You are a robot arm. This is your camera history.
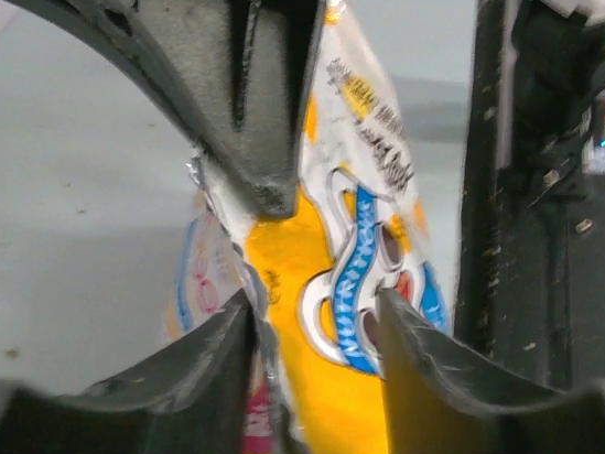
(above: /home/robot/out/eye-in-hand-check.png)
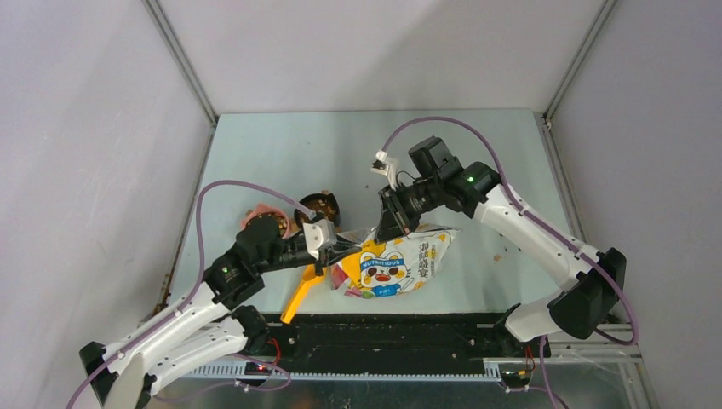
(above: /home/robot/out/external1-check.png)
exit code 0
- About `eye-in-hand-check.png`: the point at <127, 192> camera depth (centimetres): 53.0
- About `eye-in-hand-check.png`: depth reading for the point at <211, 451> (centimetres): 8.9
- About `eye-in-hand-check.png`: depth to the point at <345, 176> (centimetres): 21.5
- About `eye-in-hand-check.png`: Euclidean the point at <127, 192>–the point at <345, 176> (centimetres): 37.9
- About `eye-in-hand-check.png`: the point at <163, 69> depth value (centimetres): 14.2
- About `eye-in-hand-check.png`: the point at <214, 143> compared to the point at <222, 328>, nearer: point at <222, 328>
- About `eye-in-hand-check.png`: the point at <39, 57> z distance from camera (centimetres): 70.3
